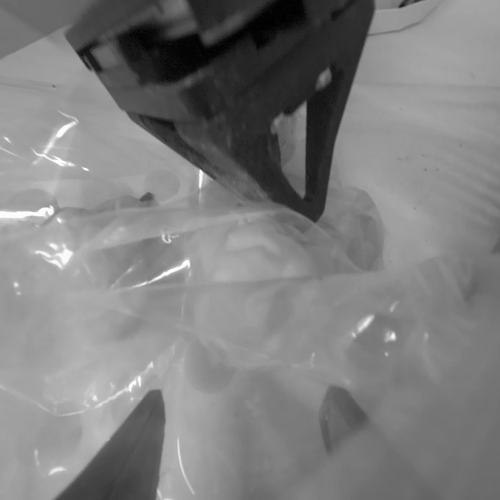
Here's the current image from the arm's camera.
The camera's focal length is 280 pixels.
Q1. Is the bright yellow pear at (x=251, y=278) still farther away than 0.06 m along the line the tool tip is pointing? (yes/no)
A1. no

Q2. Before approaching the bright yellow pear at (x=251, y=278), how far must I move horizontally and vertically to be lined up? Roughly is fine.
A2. 0.00 m to the right and 0.03 m up in the end effector's frame.

